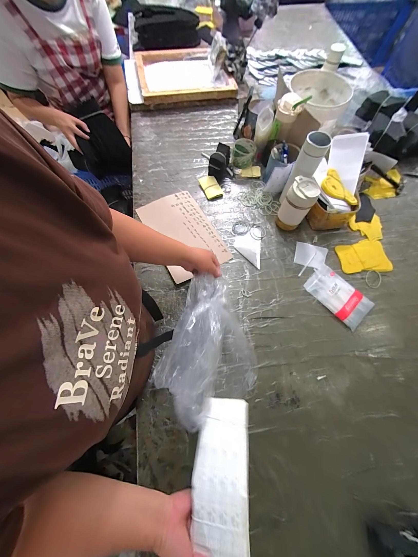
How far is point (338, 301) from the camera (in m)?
0.587
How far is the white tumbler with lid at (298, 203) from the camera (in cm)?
63.6
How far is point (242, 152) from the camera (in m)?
0.732
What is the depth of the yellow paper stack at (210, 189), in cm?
74.5
